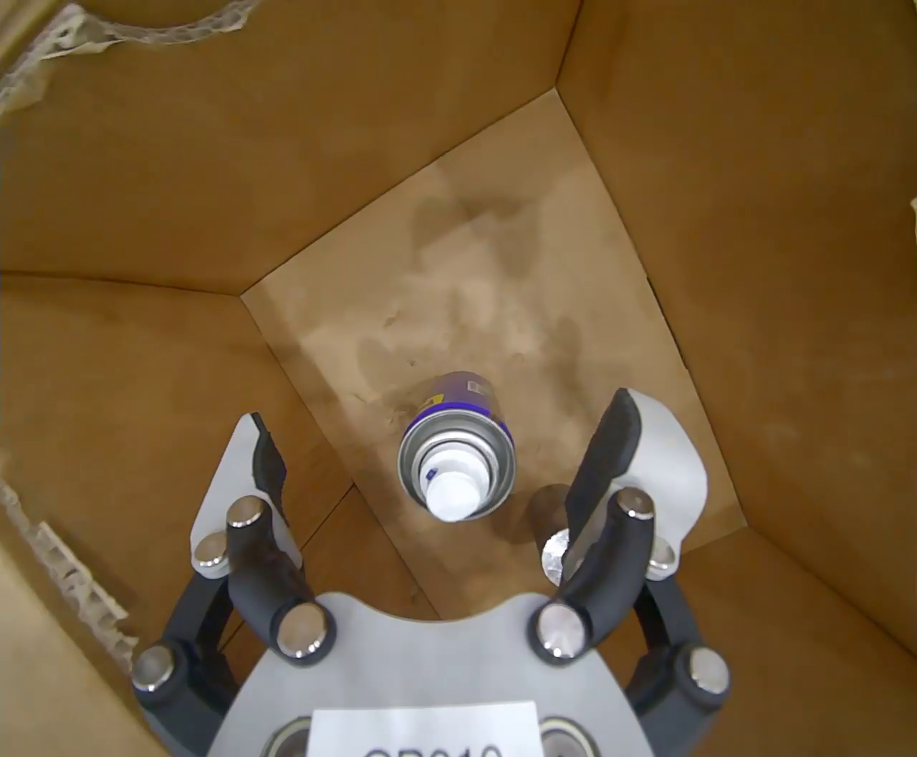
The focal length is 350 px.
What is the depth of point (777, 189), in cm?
8.9
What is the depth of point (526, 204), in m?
0.19
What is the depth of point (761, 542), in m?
0.20
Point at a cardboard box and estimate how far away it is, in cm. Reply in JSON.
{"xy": [144, 179], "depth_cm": 10.1}
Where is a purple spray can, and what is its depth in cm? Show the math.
Position in the image: (458, 438)
Edge pixels: (398, 474), (507, 426)
Size in the image = sqrt((507 - 398)^2 + (474 - 426)^2) = 119 px
True size ≈ 4.2 cm
Depth = focal length * true size / size in the image = 350 * 4.2 / 119 = 12.4 cm
